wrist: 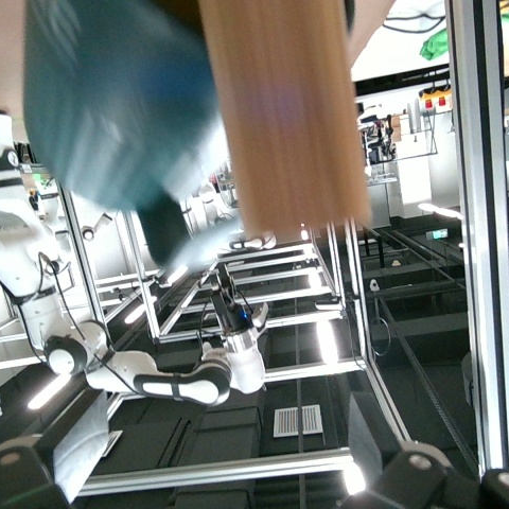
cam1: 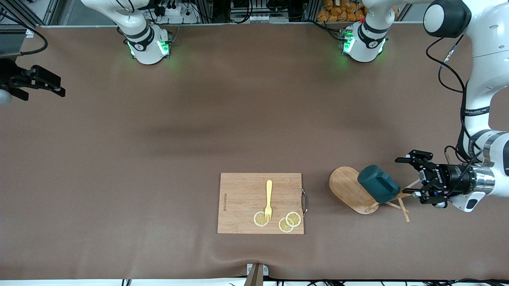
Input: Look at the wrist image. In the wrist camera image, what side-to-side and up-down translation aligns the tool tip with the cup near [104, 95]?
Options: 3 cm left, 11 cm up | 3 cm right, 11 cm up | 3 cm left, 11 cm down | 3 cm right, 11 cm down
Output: 3 cm left, 11 cm up
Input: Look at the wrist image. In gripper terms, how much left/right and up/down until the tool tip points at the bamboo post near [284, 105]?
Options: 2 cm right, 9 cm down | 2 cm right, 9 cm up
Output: 2 cm right, 9 cm up
